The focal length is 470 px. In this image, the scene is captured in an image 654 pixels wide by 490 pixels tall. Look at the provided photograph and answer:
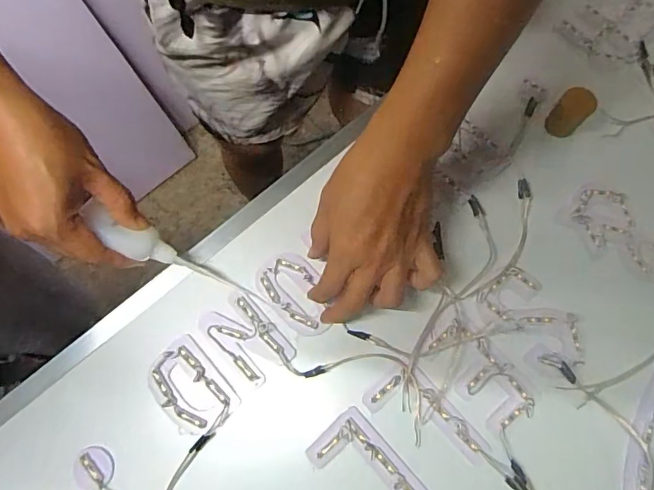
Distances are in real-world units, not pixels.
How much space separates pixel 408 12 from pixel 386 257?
0.994 feet

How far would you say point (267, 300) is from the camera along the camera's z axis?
43.9 centimetres

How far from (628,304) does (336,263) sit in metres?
0.284

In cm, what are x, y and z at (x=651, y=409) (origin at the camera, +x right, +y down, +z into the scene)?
(28.8, 14.6, 40.7)

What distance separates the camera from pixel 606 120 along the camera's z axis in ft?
1.588

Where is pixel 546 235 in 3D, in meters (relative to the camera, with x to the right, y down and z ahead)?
(0.214, -0.009, 0.455)

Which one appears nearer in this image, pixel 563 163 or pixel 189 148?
pixel 563 163

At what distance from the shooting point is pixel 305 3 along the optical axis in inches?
18.22

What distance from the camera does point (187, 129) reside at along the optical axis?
1.319 metres

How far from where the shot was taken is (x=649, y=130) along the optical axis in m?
0.480

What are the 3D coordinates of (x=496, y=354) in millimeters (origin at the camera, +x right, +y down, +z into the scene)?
(154, 100, 422)

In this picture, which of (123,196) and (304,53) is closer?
(123,196)

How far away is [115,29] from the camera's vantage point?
1.040m

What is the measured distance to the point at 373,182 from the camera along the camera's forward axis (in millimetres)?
348

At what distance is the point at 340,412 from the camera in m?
0.419

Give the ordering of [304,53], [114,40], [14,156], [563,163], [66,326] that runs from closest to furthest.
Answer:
[14,156] → [563,163] → [304,53] → [66,326] → [114,40]

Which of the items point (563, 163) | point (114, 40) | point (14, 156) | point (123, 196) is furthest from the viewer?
point (114, 40)

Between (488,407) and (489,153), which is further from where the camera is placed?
(489,153)

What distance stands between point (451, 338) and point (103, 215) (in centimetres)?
31.4

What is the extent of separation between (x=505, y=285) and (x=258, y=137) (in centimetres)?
41.6

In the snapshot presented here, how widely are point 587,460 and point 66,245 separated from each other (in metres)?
0.458

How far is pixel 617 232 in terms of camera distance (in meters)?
0.450

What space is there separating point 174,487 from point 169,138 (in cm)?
95.7
